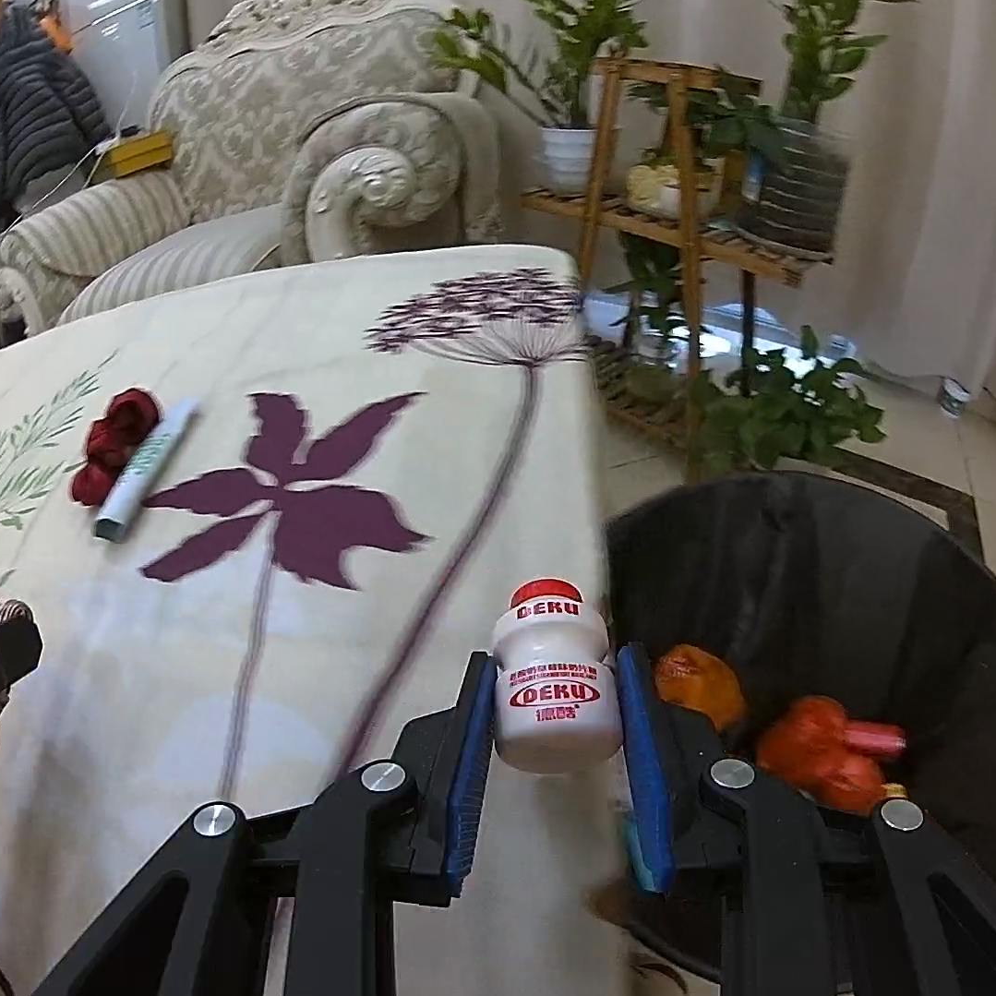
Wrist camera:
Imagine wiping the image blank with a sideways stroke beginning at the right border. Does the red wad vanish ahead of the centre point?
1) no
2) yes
1
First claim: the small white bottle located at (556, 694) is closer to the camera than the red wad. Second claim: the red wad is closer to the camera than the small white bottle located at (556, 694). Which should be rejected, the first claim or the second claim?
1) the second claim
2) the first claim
1
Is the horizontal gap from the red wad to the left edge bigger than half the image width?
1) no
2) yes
1
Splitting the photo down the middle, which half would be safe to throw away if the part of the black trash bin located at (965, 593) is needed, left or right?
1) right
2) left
2
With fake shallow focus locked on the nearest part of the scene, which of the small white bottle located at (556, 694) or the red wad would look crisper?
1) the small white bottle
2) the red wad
1
